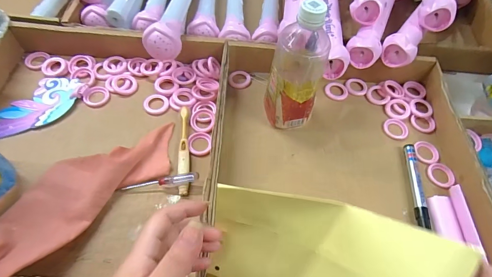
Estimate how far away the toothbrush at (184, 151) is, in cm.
44.0
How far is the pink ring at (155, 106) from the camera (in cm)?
48.7
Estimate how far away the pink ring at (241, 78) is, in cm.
52.9
